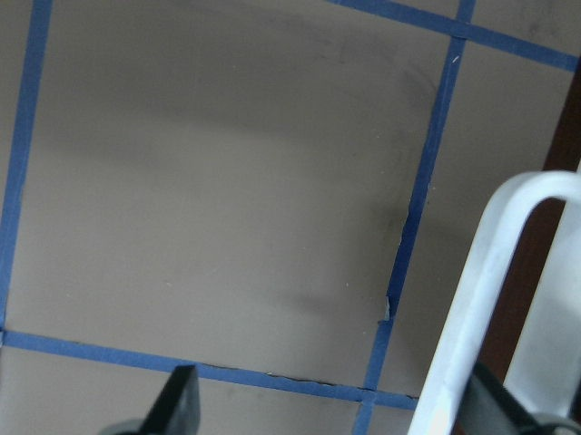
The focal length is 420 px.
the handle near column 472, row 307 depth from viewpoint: 6 in
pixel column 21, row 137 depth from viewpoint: 9 in
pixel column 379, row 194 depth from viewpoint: 11 in
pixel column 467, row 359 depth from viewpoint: 6 in
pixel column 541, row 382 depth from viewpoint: 7 in
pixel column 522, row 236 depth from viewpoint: 11 in
